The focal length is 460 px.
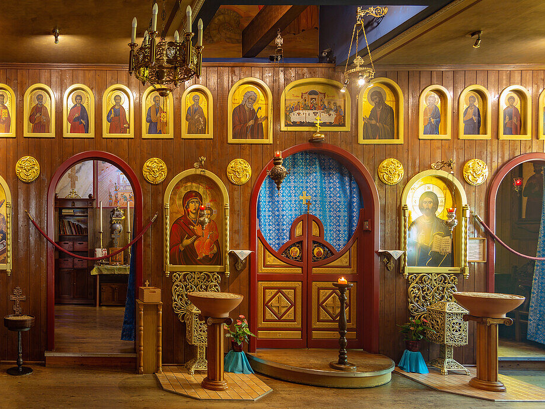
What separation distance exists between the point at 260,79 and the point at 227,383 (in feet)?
14.2

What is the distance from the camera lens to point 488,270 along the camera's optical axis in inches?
275

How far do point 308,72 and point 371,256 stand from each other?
295 cm

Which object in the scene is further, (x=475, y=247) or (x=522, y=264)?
(x=522, y=264)

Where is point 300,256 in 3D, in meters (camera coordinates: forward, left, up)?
(7.26, -0.44, -0.81)

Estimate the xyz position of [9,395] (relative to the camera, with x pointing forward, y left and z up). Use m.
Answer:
(5.45, 3.10, -2.25)

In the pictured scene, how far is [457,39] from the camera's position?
19.9 ft

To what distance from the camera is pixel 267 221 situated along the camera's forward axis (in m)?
7.28

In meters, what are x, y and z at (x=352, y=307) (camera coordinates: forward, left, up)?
(7.19, -1.24, -1.59)

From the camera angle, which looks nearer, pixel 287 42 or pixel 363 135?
pixel 363 135

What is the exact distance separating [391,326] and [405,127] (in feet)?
9.86

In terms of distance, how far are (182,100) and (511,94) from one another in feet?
16.3

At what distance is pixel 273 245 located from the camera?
7.26 metres

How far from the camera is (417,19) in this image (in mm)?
5508

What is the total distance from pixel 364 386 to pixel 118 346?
3.84 metres

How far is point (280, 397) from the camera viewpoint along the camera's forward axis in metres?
5.51

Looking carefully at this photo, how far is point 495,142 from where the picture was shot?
7.07 meters

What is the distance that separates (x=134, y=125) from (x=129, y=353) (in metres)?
3.37

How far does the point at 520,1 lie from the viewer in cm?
494

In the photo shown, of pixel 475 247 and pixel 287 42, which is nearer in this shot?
pixel 475 247

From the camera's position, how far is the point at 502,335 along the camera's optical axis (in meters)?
8.29
